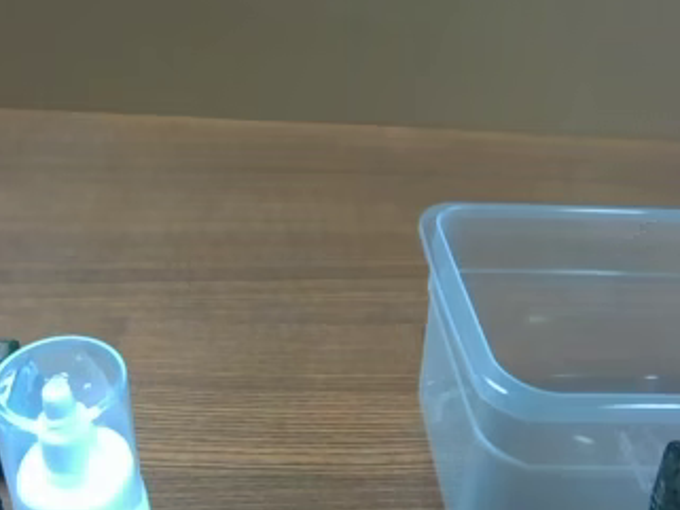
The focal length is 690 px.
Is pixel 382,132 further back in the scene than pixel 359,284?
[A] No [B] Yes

B

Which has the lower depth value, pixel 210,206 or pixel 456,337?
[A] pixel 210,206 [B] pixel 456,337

B

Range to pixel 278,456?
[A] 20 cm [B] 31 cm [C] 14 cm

B

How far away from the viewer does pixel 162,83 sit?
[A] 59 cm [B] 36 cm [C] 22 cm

A

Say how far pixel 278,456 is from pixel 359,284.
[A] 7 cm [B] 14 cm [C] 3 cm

B

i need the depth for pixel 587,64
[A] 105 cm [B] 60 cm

B

